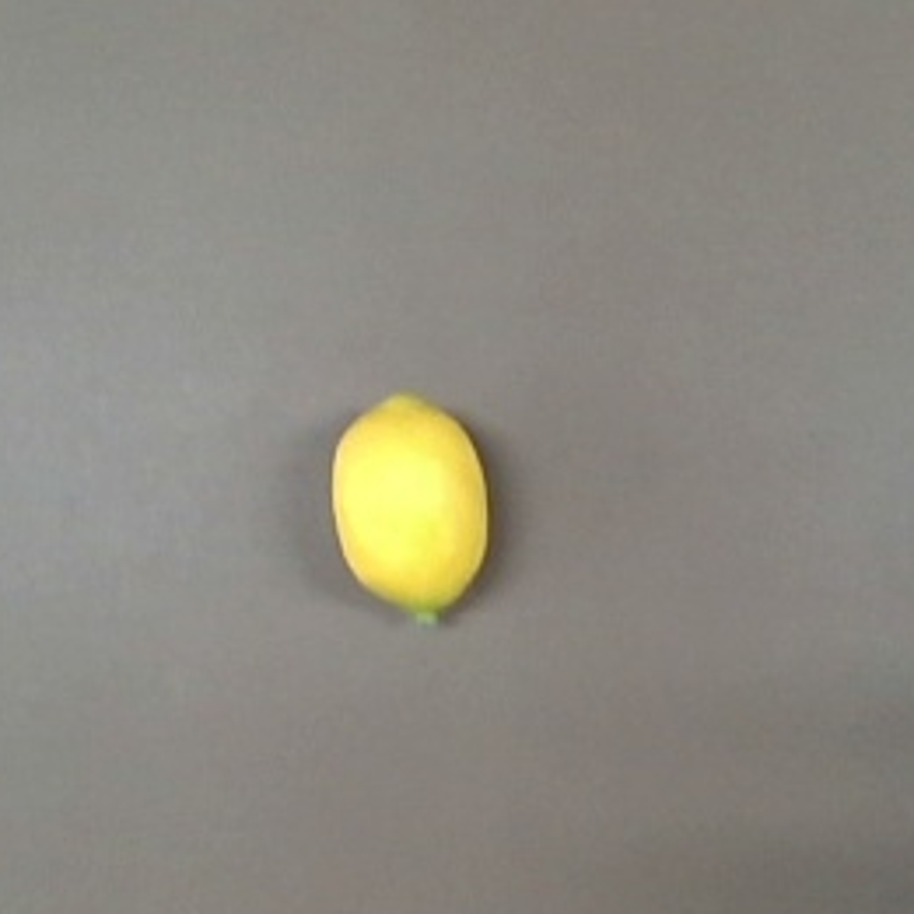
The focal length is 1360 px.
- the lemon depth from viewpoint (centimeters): 52.8
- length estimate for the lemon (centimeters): 8.9
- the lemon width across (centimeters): 6.0
